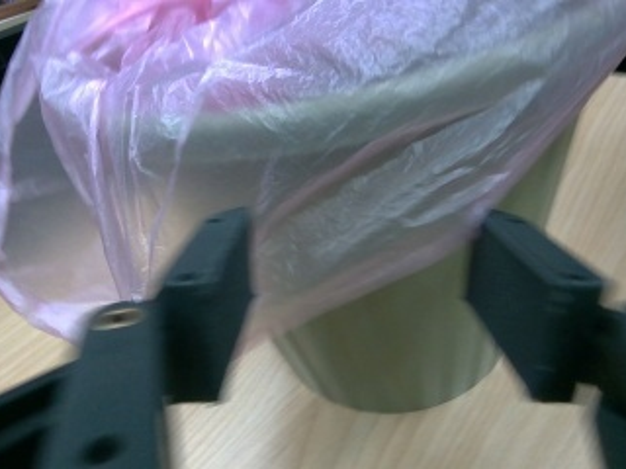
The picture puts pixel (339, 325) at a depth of 7.2 inches.
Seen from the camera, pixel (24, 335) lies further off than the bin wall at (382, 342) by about 6.8 inches.
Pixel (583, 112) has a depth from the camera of 16.1 inches.
